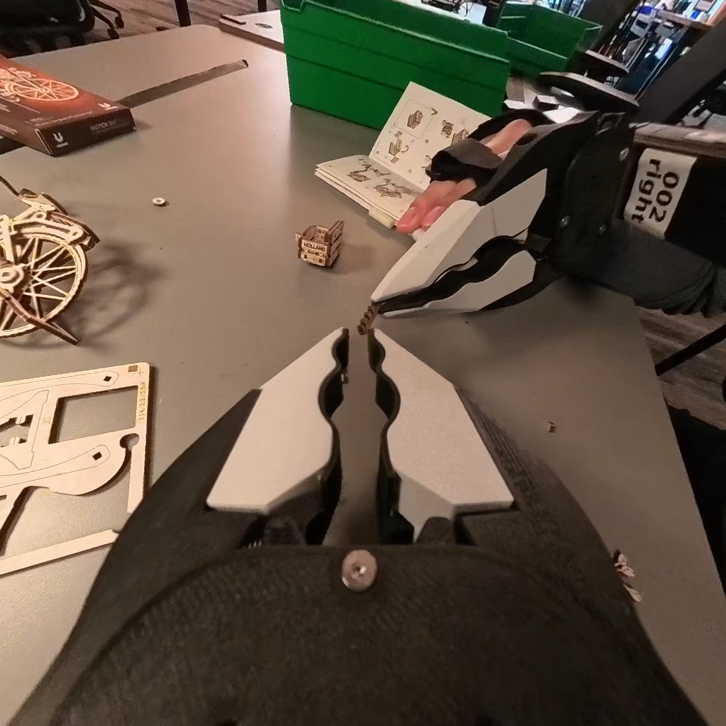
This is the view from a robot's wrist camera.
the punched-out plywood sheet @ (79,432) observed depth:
15.1 cm
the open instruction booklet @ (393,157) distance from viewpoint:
36.2 cm
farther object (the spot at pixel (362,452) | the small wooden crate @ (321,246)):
The small wooden crate @ (321,246)
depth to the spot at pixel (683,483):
19.3 cm
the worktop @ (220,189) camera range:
28.8 cm
